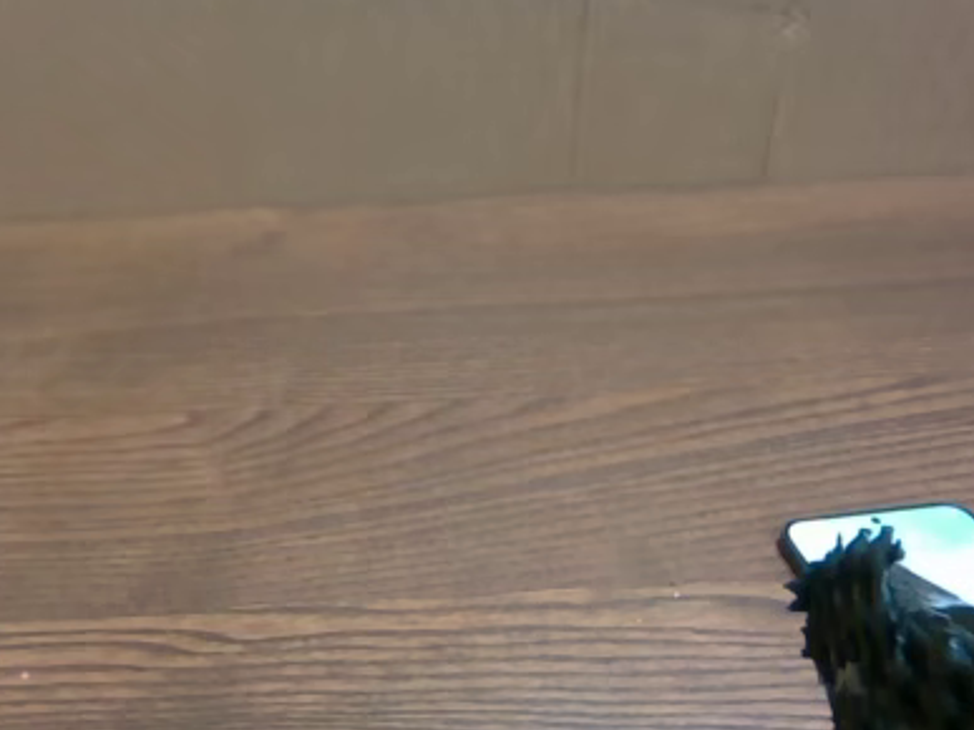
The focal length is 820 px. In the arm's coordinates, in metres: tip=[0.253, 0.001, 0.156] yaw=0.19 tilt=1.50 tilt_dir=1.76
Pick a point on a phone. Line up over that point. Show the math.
Phone: pixel (962, 560)
Going straight down, the gripper lands: below the picture
Gap right in the picture ≈ 0.210 m
Gap up in the picture ≈ 0.142 m
Picture right, in the arm's axes = (cos(yaw), sin(yaw)) = (cos(0.19), sin(0.19)) = (0.982, 0.189)
Picture up, in the arm's axes = (-sin(yaw), cos(yaw)) = (-0.189, 0.982)
Move = gap right × picture right + gap up × picture up = 0.210 × (0.982, 0.189) + 0.142 × (-0.189, 0.982) = (0.179, 0.179) m
New position = tip + move = (0.253, 0.001) + (0.179, 0.179) = (0.432, 0.180) m
Length of the move = √(0.179² + 0.179²) = 0.253 m
Lined up before the move (within 0.02 m)? 0.253 ≥ 0.02, so no
